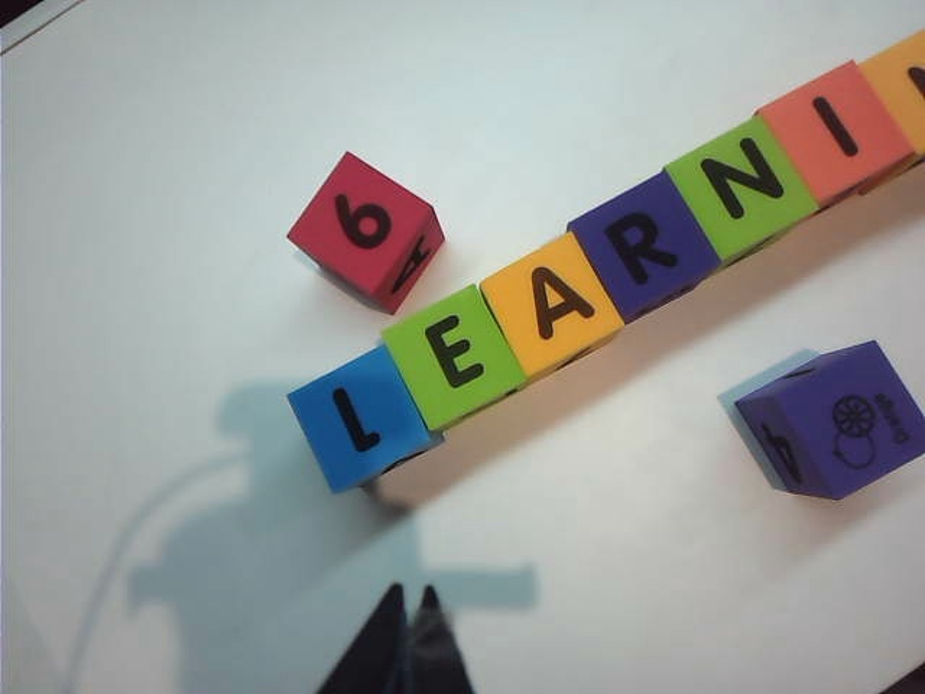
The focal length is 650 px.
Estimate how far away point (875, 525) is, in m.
0.318
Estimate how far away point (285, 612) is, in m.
0.336
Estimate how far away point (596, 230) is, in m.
0.294
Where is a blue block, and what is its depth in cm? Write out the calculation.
Location: (362, 422)
Endpoints: (337, 369), (389, 468)
Size in the image = √((389 - 337)² + (468 - 369)²) = 112 px
True size ≈ 5.0 cm
Depth = focal length · true size / size in the image = 650 · 5.0 / 112 = 29.0 cm
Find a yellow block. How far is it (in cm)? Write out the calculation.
Location: (551, 304)
Endpoints: (524, 258), (578, 355)
Size in the image = √((578 - 524)² + (355 - 258)²) = 111 px
True size ≈ 5.0 cm
Depth = focal length · true size / size in the image = 650 · 5.0 / 111 = 29.3 cm
